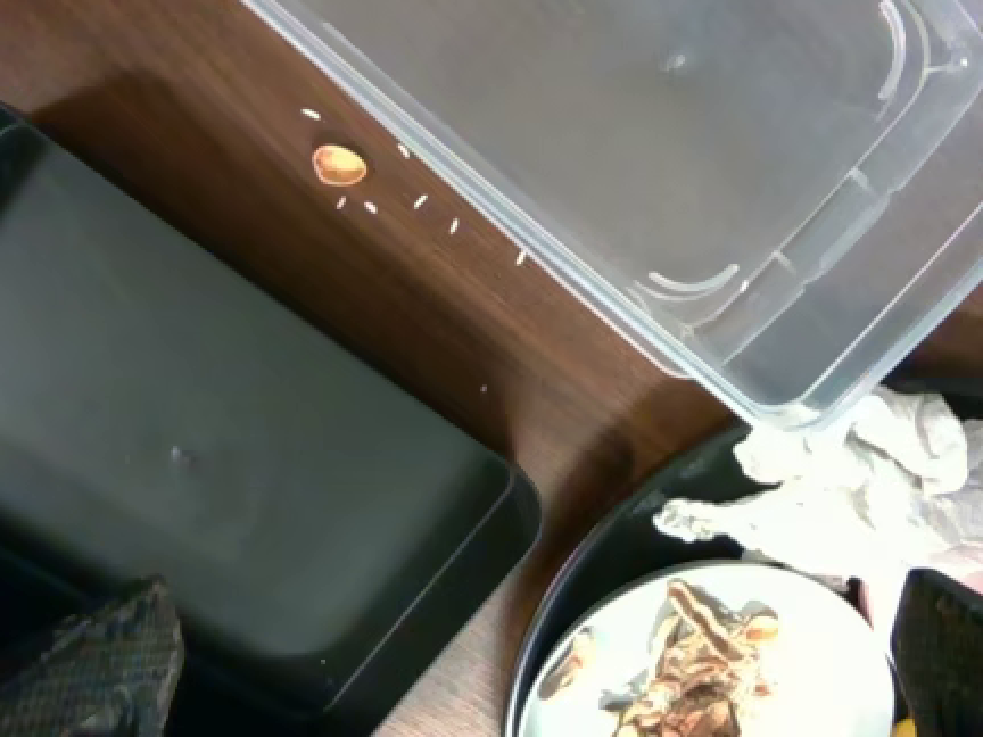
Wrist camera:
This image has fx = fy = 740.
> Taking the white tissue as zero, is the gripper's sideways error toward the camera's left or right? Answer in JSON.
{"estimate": "left"}
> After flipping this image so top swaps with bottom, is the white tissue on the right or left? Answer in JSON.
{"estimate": "right"}
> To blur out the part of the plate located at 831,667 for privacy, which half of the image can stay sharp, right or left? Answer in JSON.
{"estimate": "left"}
